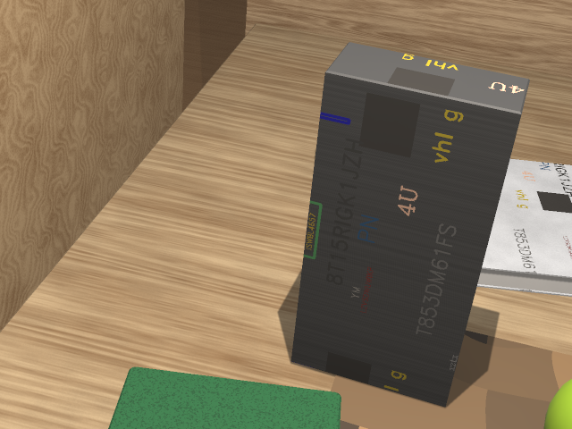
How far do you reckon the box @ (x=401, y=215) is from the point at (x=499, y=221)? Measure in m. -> 0.205
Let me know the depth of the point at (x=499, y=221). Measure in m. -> 0.586
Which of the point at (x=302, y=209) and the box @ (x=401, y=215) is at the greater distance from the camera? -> point at (x=302, y=209)
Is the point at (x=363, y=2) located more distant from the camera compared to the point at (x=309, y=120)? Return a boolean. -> True
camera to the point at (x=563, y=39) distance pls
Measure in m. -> 0.833
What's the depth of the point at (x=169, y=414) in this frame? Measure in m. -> 0.398
